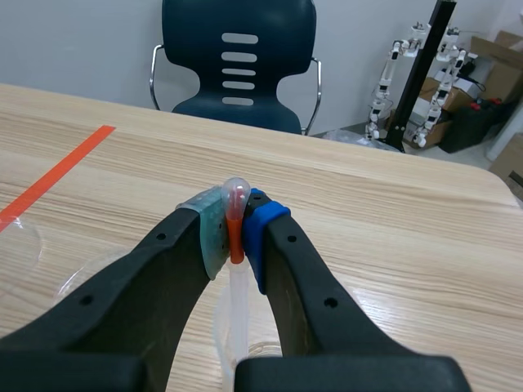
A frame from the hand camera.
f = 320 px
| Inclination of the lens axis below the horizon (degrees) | 43° |
